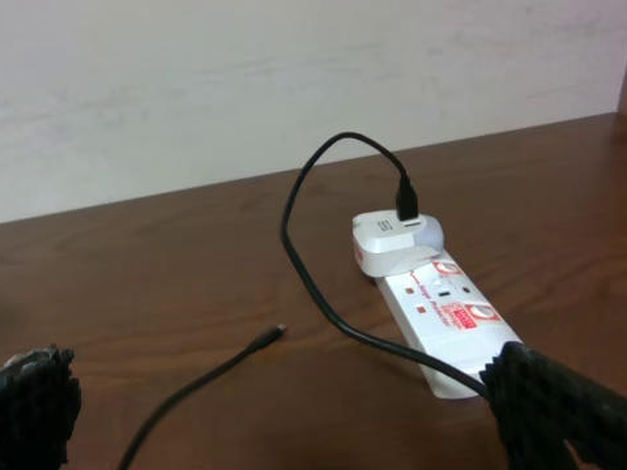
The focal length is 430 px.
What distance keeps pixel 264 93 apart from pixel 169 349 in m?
0.357

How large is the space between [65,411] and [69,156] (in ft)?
1.818

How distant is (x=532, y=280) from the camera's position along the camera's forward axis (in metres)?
0.367

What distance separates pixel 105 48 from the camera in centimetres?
49.0

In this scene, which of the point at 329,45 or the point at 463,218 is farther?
the point at 329,45

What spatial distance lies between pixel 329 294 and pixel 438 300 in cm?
9.7

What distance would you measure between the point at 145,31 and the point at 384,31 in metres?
0.297

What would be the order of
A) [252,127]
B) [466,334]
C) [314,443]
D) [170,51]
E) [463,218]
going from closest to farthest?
[314,443] → [466,334] → [463,218] → [170,51] → [252,127]

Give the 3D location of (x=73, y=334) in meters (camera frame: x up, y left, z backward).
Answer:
(-0.091, 0.217, -0.363)

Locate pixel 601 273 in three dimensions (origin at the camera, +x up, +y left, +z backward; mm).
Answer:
(-31, -232, -366)

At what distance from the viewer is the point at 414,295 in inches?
12.71

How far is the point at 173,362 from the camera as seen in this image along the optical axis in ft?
1.069

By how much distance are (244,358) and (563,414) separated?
270 millimetres

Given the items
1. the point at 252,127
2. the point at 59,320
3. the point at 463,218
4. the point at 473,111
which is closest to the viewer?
the point at 59,320

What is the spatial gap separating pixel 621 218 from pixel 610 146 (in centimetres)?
18.4

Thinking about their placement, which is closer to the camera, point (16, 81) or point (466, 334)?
point (466, 334)

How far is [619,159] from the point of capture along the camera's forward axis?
1.742ft

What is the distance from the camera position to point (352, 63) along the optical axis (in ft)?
1.828

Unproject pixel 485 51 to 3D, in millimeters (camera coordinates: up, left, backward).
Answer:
(245, -228, -587)

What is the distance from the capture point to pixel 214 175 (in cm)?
59.7

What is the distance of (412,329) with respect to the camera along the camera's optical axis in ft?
0.990

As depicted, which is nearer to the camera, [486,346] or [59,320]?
[486,346]

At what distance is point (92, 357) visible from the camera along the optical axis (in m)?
0.338
